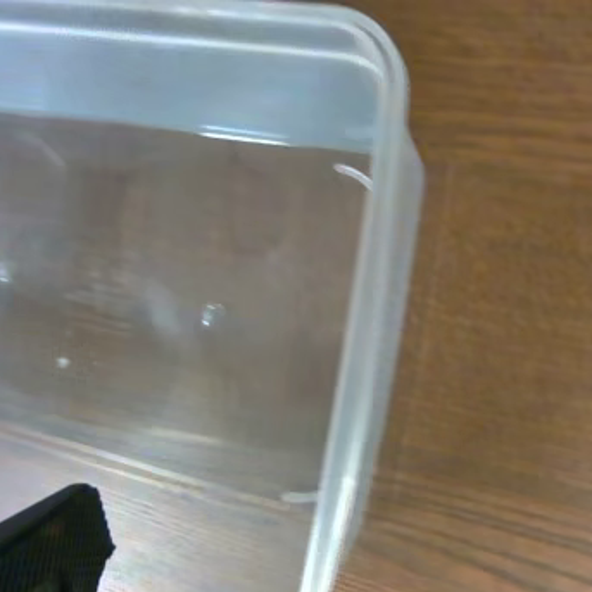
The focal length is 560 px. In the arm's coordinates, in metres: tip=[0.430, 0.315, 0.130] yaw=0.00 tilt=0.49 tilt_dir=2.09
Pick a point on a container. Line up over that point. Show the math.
Container: at (121, 173)
Where the gripper would land: (456, 392)
Error right in the picture ≈ -0.162 m
Error up in the picture ≈ 0.099 m
Picture right, in the arm's axes = (cos(yaw), sin(yaw)) = (cos(0.00), sin(0.00)) = (1.000, 0.000)
Picture up, in the arm's axes = (-sin(yaw), cos(yaw)) = (0.000, 1.000)
Move = error right × picture right + error up × picture up = -0.162 × (1.000, 0.000) + 0.099 × (0.000, 1.000) = (-0.162, 0.099) m
Goal = tip + move = (0.430, 0.315) + (-0.162, 0.099) = (0.268, 0.414) m
Length of the move = √((-0.162)² + 0.099²) = 0.190 m
Lined up before the move (within 0.02 m)? 0.190 ≥ 0.02, so no
